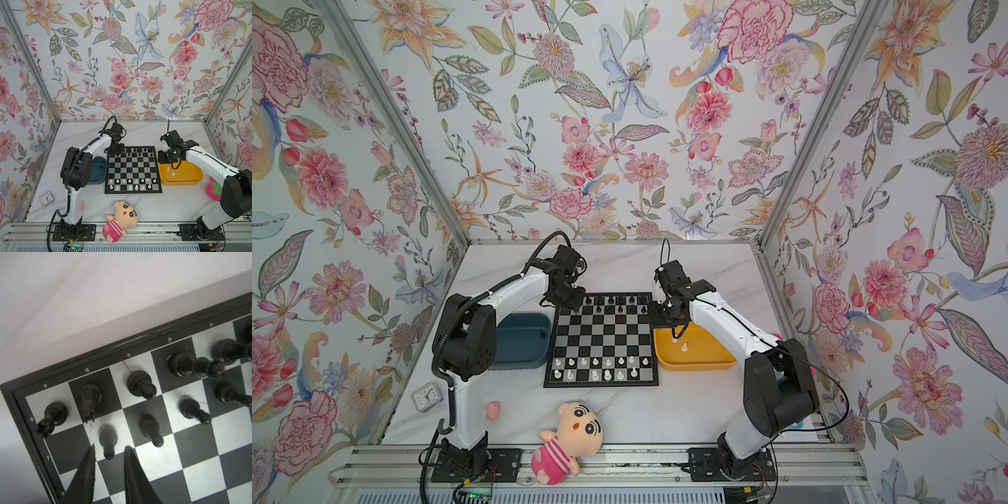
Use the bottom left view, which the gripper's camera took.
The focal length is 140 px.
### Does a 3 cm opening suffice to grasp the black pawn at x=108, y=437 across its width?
Yep.

